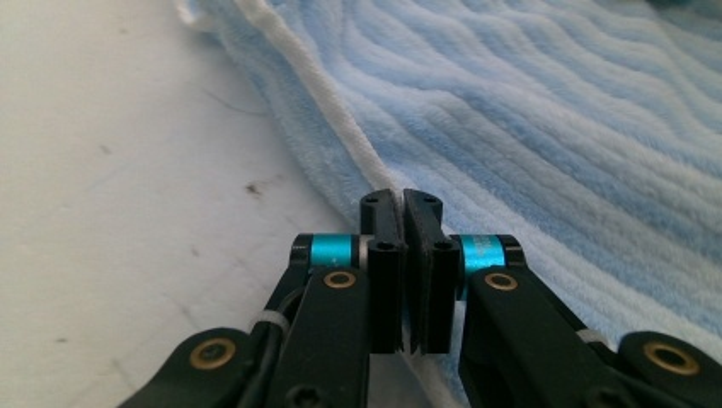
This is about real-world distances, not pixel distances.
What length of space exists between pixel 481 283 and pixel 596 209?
0.205ft

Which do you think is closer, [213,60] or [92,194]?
[92,194]

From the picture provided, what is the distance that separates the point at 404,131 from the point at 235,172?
6.1cm

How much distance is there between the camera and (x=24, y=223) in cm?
11.6

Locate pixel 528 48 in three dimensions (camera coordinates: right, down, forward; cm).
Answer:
(7.8, -7.3, 17.1)

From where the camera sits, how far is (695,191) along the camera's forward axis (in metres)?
0.108

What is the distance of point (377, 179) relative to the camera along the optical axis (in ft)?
0.344

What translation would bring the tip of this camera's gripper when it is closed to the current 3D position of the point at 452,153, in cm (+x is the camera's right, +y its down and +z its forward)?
(2.1, -2.4, 1.1)

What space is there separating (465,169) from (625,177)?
0.160 ft

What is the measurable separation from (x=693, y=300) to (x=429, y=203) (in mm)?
72

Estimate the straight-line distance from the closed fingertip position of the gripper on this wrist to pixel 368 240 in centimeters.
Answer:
3.4

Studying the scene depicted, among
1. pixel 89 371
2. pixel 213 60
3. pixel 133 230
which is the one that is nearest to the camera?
pixel 89 371

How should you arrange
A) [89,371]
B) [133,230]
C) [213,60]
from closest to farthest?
[89,371]
[133,230]
[213,60]

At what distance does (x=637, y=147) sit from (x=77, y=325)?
0.180m

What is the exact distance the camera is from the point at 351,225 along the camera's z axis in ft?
0.335

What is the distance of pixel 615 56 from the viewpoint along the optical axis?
0.170 metres

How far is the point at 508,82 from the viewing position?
15.7 cm

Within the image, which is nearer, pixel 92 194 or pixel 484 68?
pixel 92 194

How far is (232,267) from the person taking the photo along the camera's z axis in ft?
0.365

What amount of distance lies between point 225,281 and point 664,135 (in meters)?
0.162

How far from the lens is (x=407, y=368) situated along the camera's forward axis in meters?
0.084

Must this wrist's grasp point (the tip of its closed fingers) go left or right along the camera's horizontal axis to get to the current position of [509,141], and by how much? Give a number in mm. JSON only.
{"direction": "right", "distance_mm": 42}

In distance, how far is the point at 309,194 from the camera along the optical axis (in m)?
0.117

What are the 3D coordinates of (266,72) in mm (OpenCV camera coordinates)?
(-33, -47, 130)

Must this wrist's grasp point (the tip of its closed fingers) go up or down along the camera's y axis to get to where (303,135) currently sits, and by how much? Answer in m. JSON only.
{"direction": "up", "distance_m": 0.030}

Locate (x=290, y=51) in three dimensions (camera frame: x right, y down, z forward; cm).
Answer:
(-2.2, -4.7, 11.4)
